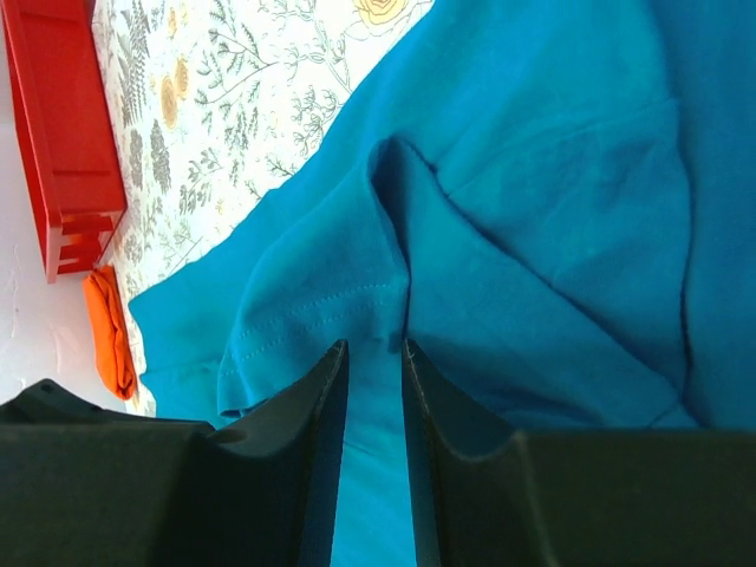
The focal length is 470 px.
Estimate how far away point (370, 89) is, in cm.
15.0
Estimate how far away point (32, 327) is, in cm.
80.6
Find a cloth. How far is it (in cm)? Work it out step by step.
Pixel: (100, 286)
Edge pixels: (95, 270), (122, 398)
Size in the image = √((122 - 95)² + (398 - 270)²) = 131 px
Physical size ≈ 19.2 cm
Distance = focal length · physical size / size in the image = 470 · 19.2 / 131 = 68.9 cm
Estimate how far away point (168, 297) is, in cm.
41.7
